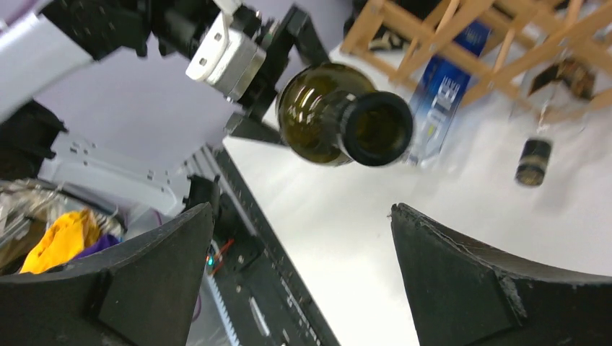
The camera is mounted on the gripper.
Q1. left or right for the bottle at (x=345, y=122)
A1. Right

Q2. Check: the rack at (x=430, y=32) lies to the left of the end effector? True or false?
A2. False

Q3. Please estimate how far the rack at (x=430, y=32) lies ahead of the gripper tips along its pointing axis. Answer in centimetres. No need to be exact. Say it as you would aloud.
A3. Thirty-six centimetres

